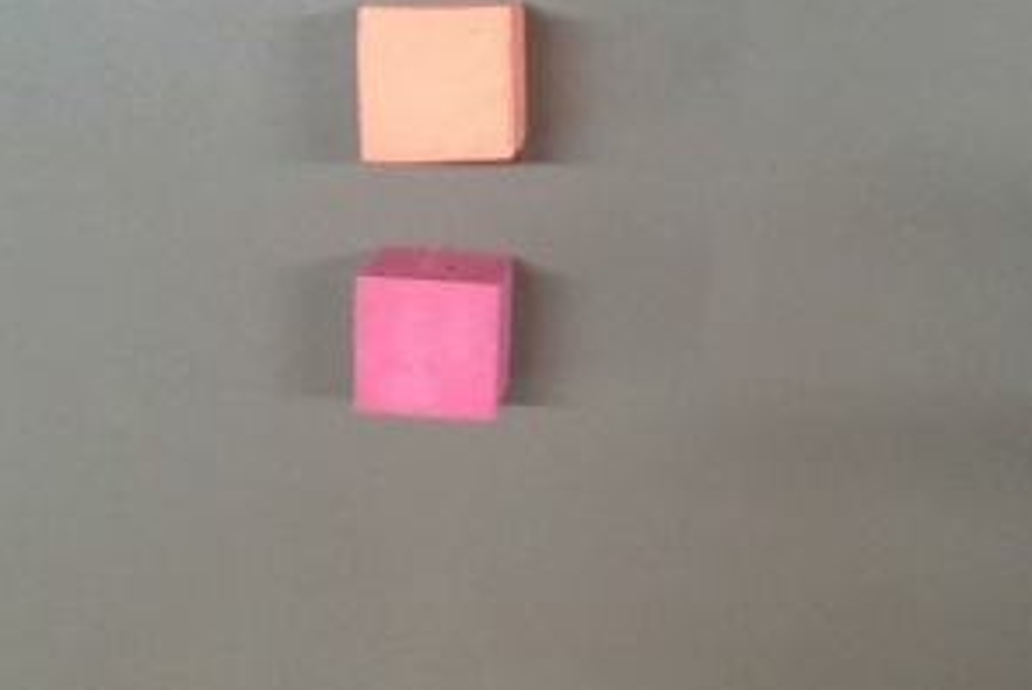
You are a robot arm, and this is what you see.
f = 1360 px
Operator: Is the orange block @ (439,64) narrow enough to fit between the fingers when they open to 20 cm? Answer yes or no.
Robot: yes
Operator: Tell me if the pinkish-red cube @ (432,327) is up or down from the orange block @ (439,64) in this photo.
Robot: down
